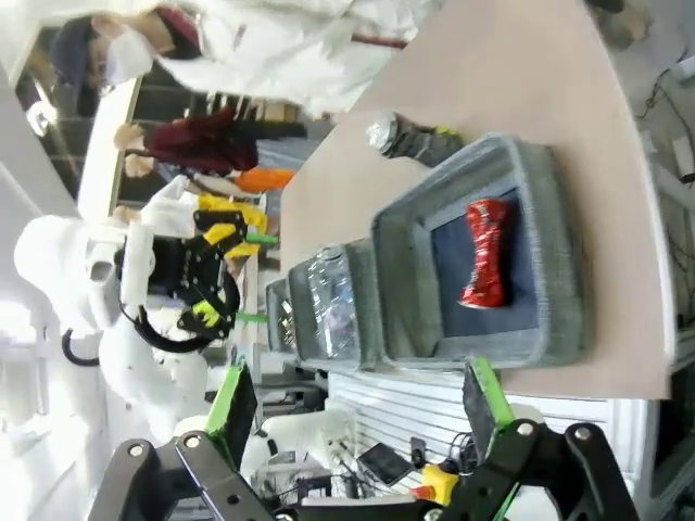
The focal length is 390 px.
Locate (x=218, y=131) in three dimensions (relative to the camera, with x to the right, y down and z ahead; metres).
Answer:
(-0.786, -0.826, 2.206)

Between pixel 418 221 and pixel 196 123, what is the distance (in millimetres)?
1962

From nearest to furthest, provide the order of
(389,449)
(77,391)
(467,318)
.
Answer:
(467,318) < (389,449) < (77,391)

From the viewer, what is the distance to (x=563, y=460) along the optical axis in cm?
8.5

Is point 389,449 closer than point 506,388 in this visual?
No

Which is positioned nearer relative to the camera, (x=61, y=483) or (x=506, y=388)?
(x=506, y=388)

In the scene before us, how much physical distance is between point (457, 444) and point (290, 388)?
1975 mm

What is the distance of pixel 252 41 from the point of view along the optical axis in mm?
703

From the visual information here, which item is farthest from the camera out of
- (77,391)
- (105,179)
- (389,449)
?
(105,179)

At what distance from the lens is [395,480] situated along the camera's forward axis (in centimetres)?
70.6

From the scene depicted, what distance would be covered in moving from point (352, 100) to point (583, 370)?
29.49 inches

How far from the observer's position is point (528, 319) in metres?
0.40

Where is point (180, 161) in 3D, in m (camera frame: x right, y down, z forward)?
(-0.975, -0.622, 2.097)

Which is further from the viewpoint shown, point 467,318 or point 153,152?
point 153,152

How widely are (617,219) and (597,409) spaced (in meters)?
0.28

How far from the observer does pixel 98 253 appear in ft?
1.20

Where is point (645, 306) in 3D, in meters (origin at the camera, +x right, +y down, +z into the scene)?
(0.261, 0.034, 0.278)

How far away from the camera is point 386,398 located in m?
0.95

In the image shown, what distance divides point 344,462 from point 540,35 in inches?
42.94

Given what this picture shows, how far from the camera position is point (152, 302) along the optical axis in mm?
404

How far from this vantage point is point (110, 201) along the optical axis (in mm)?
4704

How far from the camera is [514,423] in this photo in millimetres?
96

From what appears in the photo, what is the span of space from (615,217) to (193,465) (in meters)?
0.38
